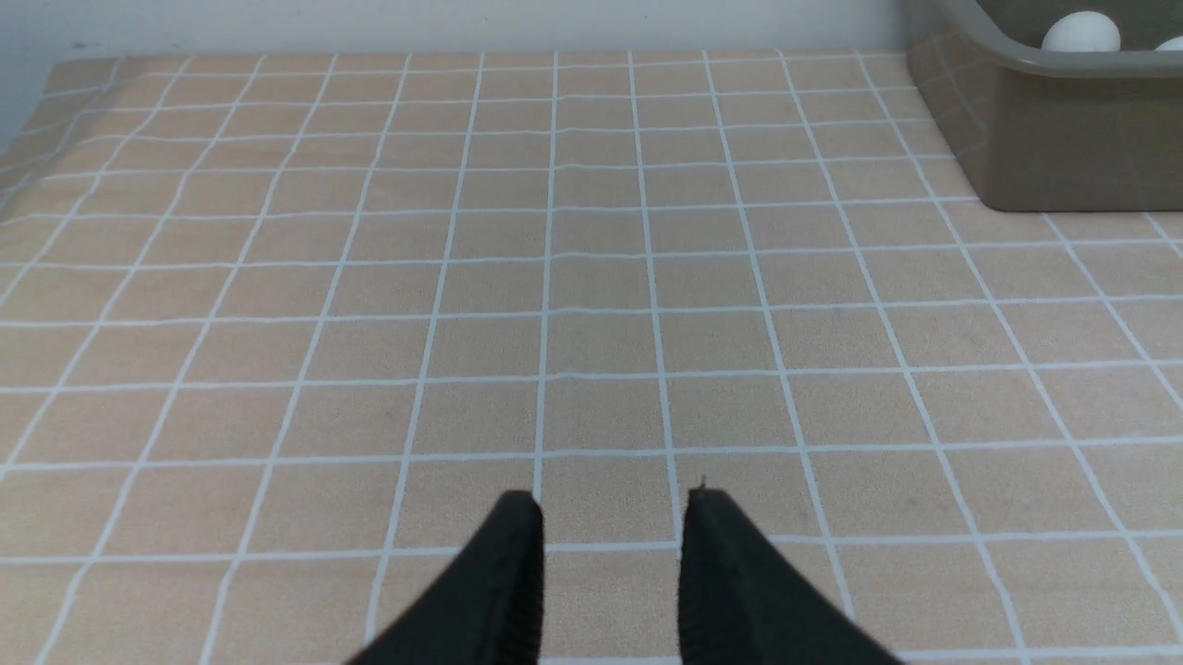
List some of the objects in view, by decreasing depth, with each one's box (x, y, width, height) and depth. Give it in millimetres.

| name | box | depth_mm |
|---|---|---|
| white ball | [1042, 11, 79, 42] | 470 |
| gray plastic bin | [905, 0, 278, 212] | 360 |

